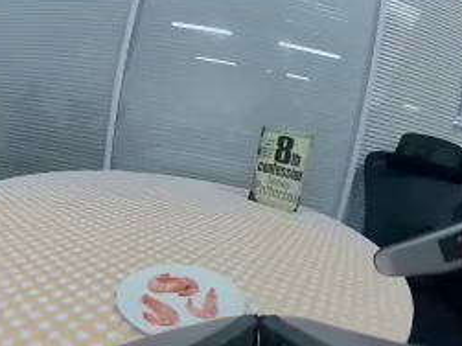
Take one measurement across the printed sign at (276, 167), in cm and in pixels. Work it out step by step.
Real size ≈ 14.9 cm
Opposite edges: (257, 164), (302, 173)
Size in the image = sqrt((302 - 257)^2 + (173 - 164)^2) = 46 px
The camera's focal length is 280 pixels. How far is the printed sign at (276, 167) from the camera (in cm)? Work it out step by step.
Depth = focal length * real size / size in the image = 280 * 14.9 / 46 = 90.7 cm
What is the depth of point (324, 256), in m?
0.55
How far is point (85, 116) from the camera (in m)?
1.16
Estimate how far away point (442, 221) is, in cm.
106.2
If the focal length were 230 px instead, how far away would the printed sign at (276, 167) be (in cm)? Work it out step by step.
Depth = focal length * real size / size in the image = 230 * 14.9 / 46 = 74.5 cm
